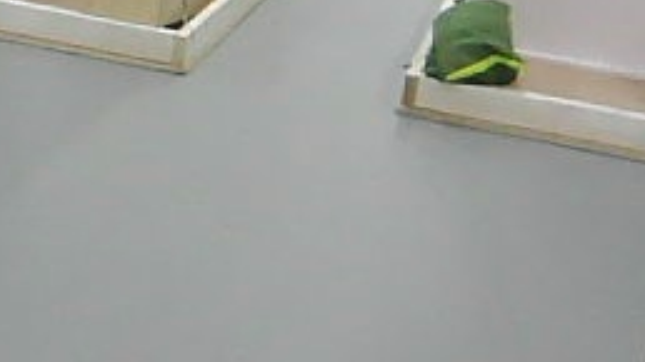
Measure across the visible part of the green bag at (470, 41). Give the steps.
Real span ≈ 17.6 cm
Endpoints: (433, 41), (511, 41)
Apparent span = 511 - 433 = 78 px
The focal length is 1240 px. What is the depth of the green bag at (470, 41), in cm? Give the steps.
Distance from the camera = focal length × real span / apparent span = 1240 × 17.6 / 78 = 279.8 cm
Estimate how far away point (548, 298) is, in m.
2.087
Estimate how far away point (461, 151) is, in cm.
263.3
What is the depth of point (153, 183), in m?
2.350
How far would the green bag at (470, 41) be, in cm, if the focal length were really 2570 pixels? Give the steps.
Distance from the camera = focal length × real span / apparent span = 2570 × 17.6 / 78 = 579.9 cm
